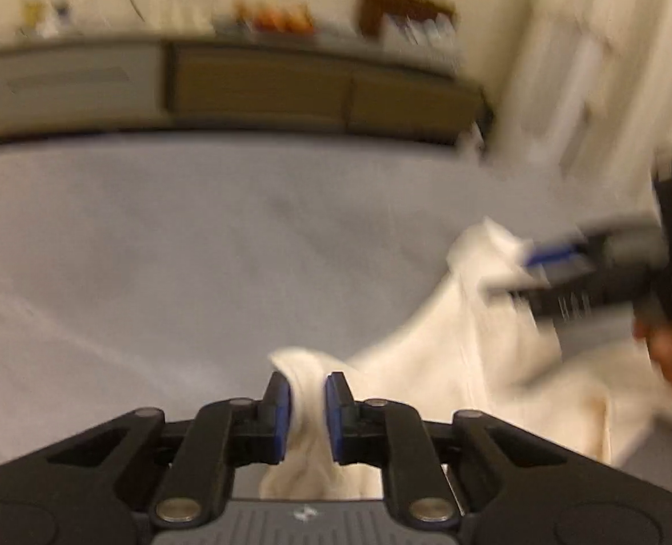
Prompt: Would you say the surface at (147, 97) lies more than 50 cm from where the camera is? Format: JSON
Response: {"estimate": true}

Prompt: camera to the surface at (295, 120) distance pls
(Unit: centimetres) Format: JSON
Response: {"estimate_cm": 131.0}

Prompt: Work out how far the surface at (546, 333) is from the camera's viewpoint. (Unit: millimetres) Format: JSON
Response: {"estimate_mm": 267}

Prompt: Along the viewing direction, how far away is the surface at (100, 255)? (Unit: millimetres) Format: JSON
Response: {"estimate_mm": 264}

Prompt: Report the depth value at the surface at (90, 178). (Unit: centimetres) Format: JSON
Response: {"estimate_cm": 33.7}

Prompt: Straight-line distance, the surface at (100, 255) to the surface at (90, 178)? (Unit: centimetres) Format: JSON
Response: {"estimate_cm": 12.0}

